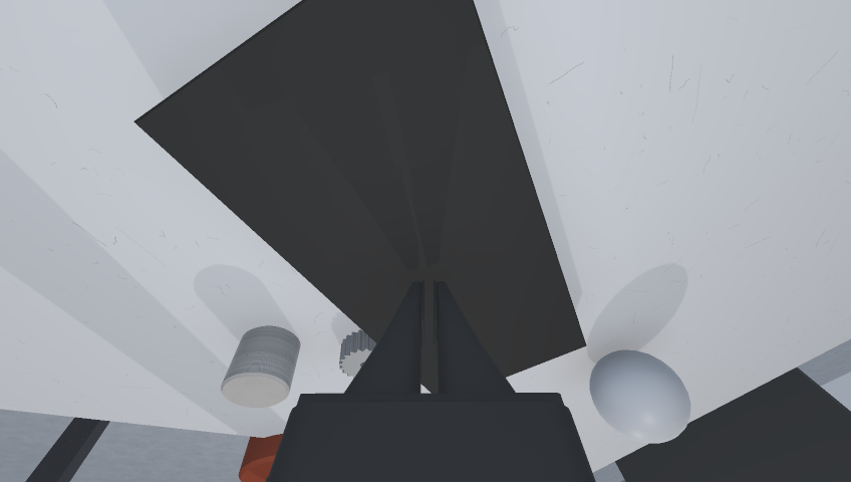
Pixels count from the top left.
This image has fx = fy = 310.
From the end effector fingertips to the cylinder at 262,368 it is 4.2 inches.
The Euclidean distance from the gripper fingertips to the gear at 355,352 is 3.2 inches.
Compared with the fingertips, the box at 381,169 sits off to the side by 0.8 inches left.
